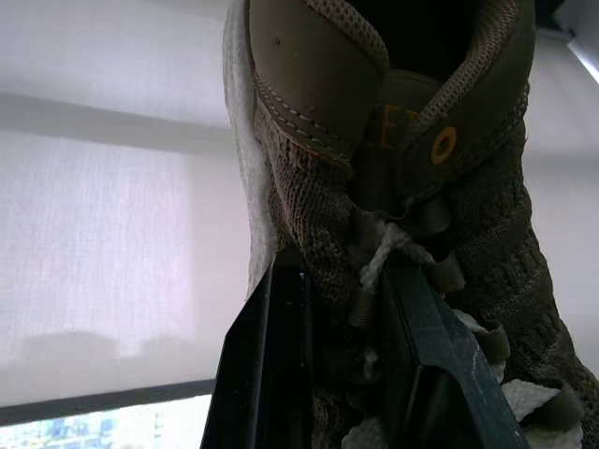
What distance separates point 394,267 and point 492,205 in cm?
3.1

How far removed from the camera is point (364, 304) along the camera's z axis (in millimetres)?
79

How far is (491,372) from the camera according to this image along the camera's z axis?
0.061 meters

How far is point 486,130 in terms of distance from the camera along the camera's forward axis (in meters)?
0.079

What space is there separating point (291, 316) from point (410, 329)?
0.021 metres

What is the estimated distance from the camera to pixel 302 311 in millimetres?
68

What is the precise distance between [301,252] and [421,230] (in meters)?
0.029

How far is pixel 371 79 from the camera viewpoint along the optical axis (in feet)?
0.235

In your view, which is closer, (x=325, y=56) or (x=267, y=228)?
(x=325, y=56)

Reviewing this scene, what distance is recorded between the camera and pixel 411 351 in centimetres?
6.2

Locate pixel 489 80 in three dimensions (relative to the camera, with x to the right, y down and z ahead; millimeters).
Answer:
(38, -29, 74)

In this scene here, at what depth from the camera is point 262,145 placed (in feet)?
0.301

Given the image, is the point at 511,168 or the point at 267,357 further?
the point at 511,168

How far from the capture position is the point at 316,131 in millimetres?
74

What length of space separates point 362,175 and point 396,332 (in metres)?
0.036

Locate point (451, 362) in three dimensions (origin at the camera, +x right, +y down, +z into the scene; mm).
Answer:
(25, 23, 60)

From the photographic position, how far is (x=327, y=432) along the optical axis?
83 mm

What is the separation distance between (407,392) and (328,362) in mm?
22

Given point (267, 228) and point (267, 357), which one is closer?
point (267, 357)

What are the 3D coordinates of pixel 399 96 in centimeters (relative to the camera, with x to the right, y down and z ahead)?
(2.3, -3.0, 8.6)

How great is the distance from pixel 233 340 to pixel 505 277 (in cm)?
6.8
